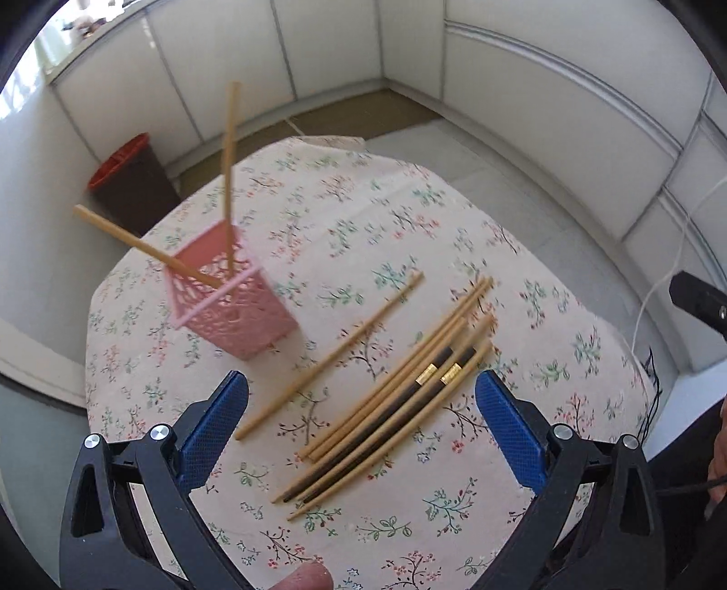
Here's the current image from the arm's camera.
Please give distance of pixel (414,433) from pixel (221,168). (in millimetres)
1029mm
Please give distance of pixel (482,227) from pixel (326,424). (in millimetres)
263mm
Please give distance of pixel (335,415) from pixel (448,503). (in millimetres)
124mm
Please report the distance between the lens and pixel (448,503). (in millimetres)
176mm
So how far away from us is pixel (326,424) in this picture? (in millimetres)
219mm
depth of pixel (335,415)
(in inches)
8.7in
